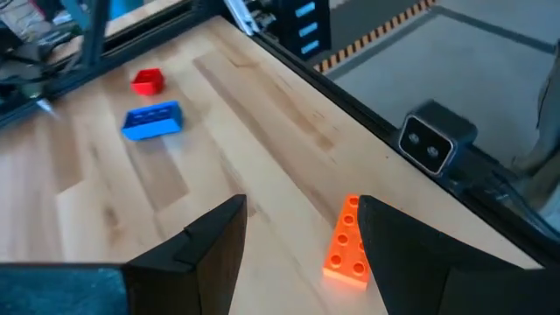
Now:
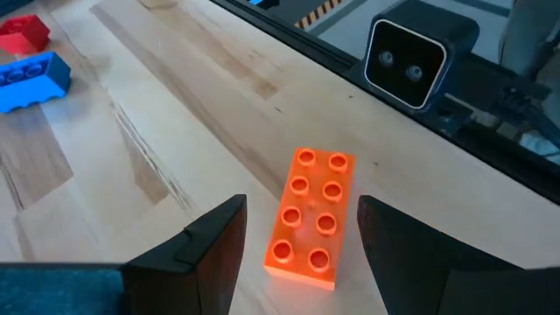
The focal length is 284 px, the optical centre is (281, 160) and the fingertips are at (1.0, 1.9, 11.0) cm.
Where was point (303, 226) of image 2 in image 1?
[349, 246]
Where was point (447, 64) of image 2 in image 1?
[453, 152]
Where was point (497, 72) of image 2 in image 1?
[487, 160]
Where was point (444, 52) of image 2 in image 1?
[451, 145]
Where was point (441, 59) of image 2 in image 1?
[449, 148]
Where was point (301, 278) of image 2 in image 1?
[346, 279]
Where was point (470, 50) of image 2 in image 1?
[471, 142]
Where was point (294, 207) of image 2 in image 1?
[344, 234]
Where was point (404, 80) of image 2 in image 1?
[426, 154]
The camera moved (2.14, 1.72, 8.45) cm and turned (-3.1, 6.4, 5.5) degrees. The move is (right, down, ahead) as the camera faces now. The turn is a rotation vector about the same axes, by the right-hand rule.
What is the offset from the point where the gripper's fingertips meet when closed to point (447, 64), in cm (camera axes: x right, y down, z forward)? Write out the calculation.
Same point in image 1: (453, 152)
Lens distortion: small
Without the rotation = (453, 152) rotated by (3.1, -6.4, -5.5) degrees = (411, 123)
Shift in y = 123 − 64 = 59 px
Pixels from centre = 123 − 160 = -37 px
Depth = (focal length × move down − pixels from centre × move ahead) / shift = (284 × 1.72 − (-37) × 8.45) / 59 = (488.48 − (-312.65)) / 59 = 801.13 / 59 = 13.6 cm
Right of the camera = (x − centre x) × depth / focal length = (447 − 281) × 13.6 / 284 = 7.9 cm
Down from the camera = (y − centre y) × depth / focal length = (64 − 160) × 13.6 / 284 = -4.6 cm
From the fingertips = (right, down, depth) − fingertips = (7.9, -4.6, 13.6) − (1.0, 1.9, 11.0) = (6.9, -6.5, 2.6) cm
Would closing now pinch that exact spot? no
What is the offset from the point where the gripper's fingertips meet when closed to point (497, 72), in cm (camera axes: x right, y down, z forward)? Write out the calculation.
Same point in image 1: (487, 160)
Lens distortion: small
Without the rotation = (487, 160) rotated by (3.1, -6.4, -5.5) degrees = (441, 128)
Shift in x = 441 − 497 = -56 px
Pixels from centre = 441 − 281 = 160 px
Depth = (focal length × move right − pixels from centre × move ahead) / shift = (284 × 2.14 − 160 × 8.45) / (-56) = (607.76 − 1352) / (-56) = -744.24 / (-56) = 13.3 cm
Right of the camera ≈ 10.3 cm
Down from the camera ≈ -4.1 cm
From the fingertips = (right, down, depth) − fingertips = (10.3, -4.1, 13.3) − (1.0, 1.9, 11.0) = (9.3, -6.0, 2.3) cm
Would closing now pinch that exact spot? no
